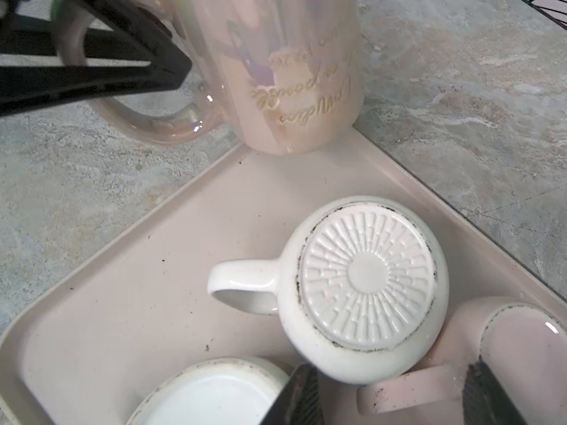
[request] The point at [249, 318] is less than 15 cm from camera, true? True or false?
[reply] False.
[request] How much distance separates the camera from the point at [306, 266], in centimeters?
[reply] Close to 19.8 cm.
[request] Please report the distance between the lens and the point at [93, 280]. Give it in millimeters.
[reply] It's roughly 299 mm from the lens.
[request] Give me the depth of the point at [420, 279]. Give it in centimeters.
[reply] Looks like 18.8 cm.
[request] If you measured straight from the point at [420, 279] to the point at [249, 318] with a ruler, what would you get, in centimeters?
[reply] Approximately 13.2 cm.
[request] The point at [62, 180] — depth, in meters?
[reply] Somewhere near 0.336 m.
